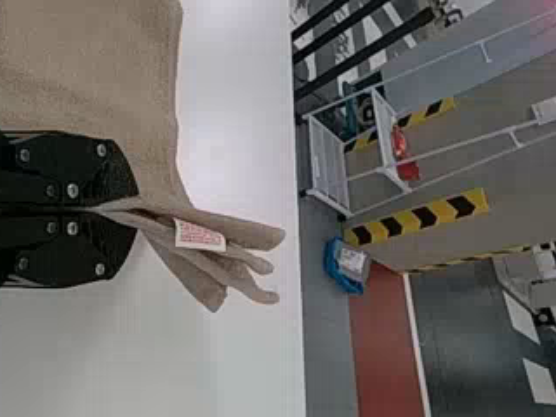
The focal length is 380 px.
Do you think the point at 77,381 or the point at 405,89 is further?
the point at 405,89

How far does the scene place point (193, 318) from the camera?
336 millimetres

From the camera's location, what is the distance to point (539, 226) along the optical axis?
6.872 feet

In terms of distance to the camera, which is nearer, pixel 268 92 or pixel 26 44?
pixel 26 44

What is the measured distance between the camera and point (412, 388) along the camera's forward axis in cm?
256.8

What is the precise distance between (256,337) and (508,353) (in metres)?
5.592

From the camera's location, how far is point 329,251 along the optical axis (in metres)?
2.121

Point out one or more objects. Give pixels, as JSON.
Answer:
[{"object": "small white tag", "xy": [200, 235]}]

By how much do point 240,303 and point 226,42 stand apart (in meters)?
0.354

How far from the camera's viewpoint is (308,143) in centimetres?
234.7

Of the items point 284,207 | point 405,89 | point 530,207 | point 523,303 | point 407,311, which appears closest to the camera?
point 284,207

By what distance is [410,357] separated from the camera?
2686 millimetres

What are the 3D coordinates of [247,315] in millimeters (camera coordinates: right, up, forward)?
(-32, -110, 388)

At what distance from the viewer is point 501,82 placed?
2.022 meters

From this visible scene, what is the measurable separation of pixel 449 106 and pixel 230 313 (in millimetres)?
2187

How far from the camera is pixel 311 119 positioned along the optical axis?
7.707 feet

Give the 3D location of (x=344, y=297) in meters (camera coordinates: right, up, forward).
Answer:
(0.392, -0.528, 2.243)

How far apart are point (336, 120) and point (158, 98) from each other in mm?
2475
